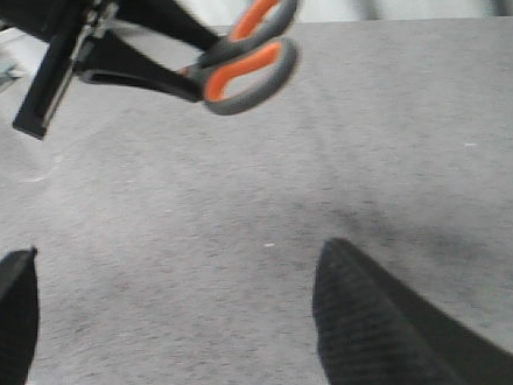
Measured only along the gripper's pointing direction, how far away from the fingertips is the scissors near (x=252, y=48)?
approx. 224 millimeters

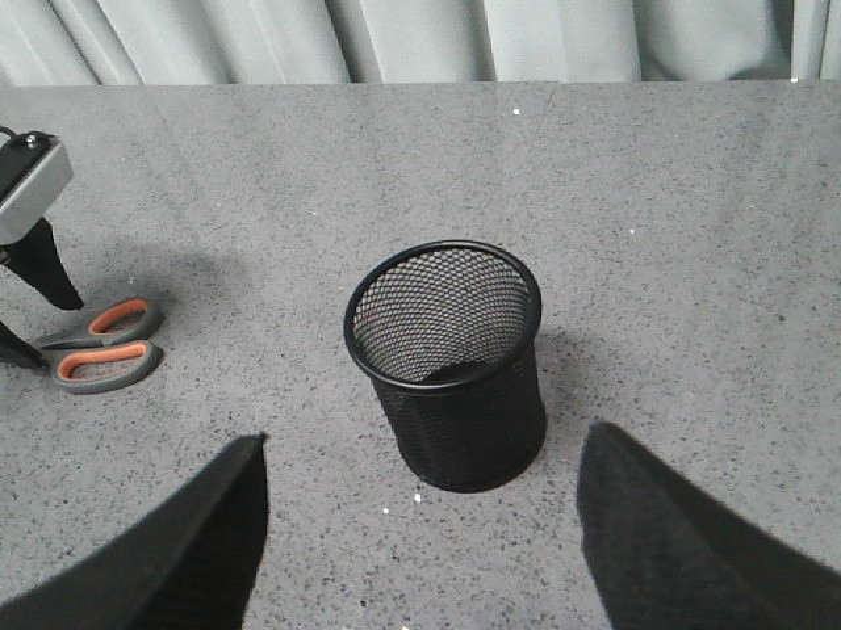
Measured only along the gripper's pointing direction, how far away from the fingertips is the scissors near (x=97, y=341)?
approx. 316 millimeters

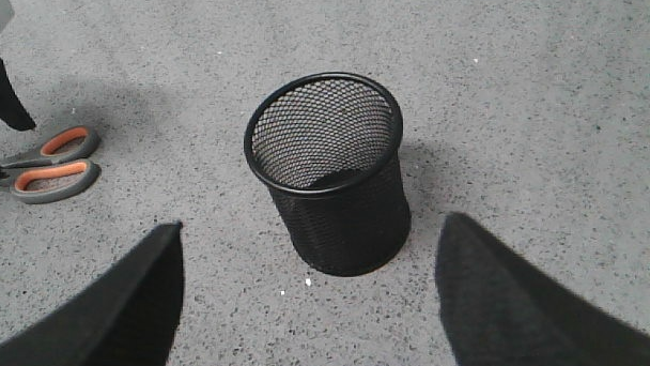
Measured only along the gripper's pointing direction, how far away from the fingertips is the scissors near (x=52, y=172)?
approx. 301 millimeters

